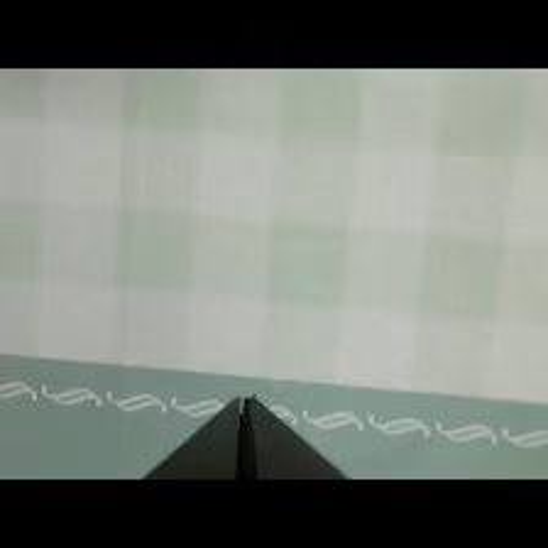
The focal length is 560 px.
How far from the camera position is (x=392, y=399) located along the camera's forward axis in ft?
0.99

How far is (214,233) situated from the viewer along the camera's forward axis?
29.4 cm

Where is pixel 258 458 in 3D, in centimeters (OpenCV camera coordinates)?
(0.6, 4.3, 15.5)

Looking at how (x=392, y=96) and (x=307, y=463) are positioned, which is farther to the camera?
(x=392, y=96)

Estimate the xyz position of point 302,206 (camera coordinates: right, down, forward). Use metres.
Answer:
(0.033, -0.051, 0.291)

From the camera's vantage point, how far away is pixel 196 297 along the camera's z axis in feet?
0.98

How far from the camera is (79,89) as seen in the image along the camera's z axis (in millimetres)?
285

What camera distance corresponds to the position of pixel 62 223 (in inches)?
11.62

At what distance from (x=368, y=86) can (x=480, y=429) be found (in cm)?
19.0

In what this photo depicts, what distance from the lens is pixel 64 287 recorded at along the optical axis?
0.30m

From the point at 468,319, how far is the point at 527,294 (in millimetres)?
32

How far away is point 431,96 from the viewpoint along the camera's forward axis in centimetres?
28.2

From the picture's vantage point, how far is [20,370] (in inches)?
12.06

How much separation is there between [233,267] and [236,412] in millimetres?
128

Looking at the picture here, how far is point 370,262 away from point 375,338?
0.04 meters

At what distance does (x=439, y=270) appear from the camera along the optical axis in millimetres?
293

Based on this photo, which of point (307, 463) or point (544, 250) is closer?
point (307, 463)

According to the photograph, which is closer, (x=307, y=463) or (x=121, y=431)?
(x=307, y=463)

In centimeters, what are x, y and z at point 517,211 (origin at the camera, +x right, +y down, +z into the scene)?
(14.4, -4.8, 29.0)

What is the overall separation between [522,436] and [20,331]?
276mm

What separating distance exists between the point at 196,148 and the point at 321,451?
0.18m
